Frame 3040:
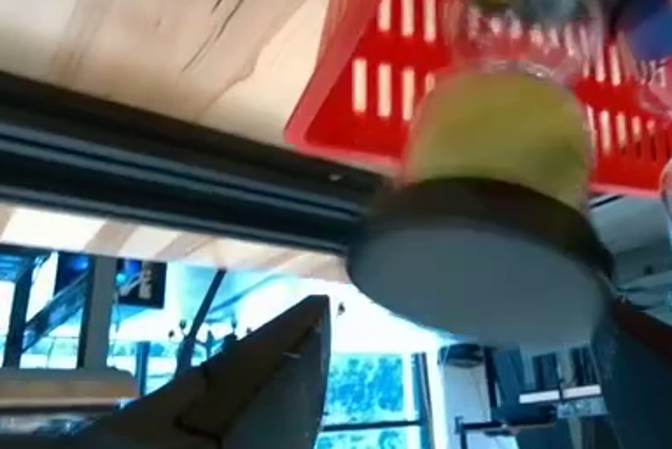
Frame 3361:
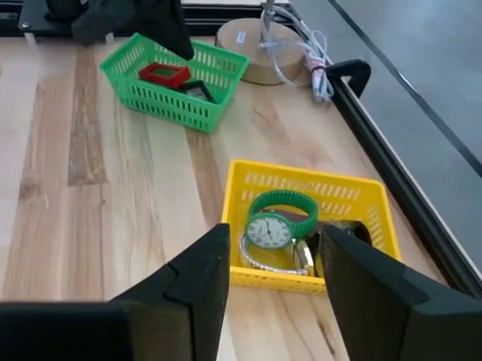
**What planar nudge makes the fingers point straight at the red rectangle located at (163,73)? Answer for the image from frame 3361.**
left 119 millimetres / up 40 millimetres

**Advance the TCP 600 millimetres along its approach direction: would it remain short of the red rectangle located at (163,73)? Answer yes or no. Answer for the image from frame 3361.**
no

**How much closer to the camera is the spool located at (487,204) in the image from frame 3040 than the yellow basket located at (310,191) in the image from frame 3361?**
241 millimetres

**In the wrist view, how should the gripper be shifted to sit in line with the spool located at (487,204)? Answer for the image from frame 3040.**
right 2 millimetres / up 27 millimetres

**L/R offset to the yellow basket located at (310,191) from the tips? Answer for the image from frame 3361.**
right 55 millimetres

